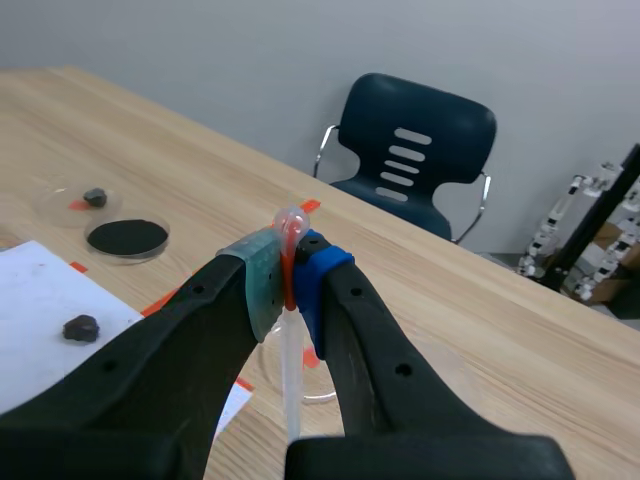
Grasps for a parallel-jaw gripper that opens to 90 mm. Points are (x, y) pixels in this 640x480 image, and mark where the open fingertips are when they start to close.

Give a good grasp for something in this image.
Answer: [[63, 204], [125, 200]]

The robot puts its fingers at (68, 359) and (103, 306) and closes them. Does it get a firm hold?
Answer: Yes

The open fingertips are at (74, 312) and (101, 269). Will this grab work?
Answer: No

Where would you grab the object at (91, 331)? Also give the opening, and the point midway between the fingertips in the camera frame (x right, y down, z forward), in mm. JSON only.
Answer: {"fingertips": [[71, 349], [96, 313]], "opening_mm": 41, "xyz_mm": [-211, 81, 338]}

